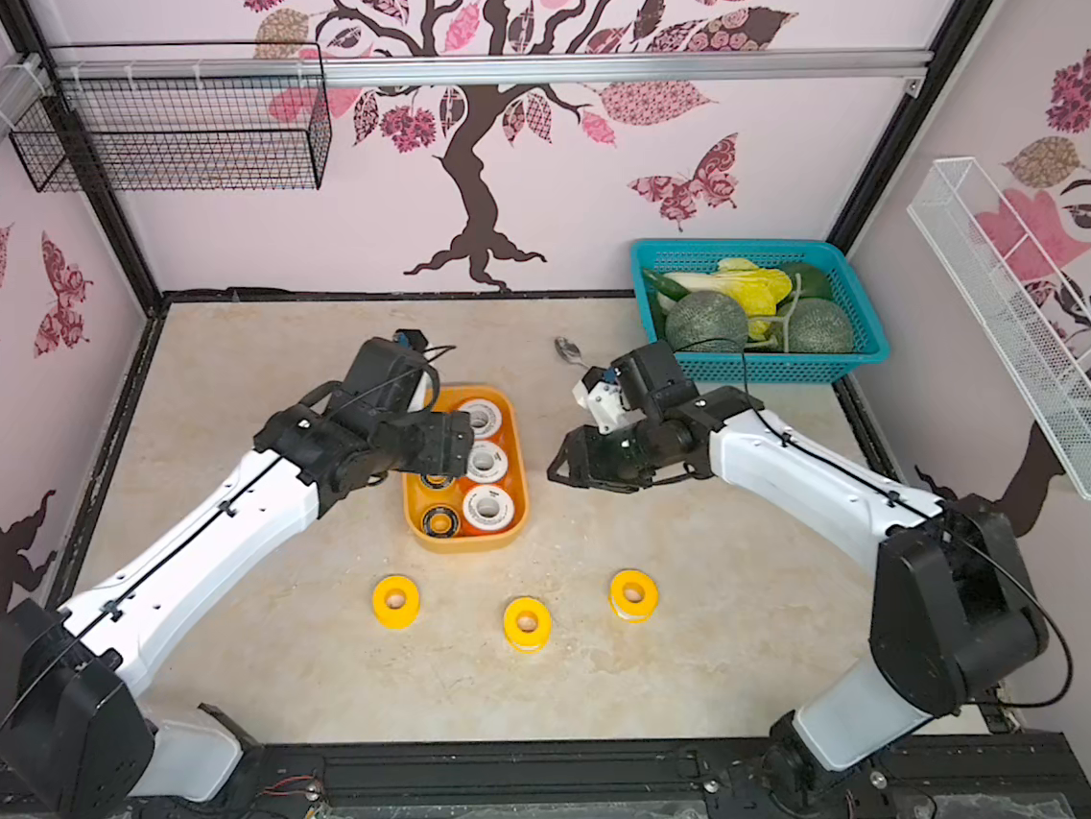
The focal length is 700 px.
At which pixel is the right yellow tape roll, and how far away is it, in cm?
(633, 593), 88.8 cm
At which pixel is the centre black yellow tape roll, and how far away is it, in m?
(443, 520), 0.944 m
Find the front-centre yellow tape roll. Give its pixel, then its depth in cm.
(535, 639), 84.8 cm
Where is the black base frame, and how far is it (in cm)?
(945, 813), 73.5 cm
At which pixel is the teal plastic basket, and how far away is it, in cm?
(869, 346), 104.4 cm
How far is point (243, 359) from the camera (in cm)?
120.4
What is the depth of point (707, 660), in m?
0.84
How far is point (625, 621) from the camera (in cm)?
87.3
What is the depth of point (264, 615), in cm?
87.8
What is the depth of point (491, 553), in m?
0.93
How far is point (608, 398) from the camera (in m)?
0.83
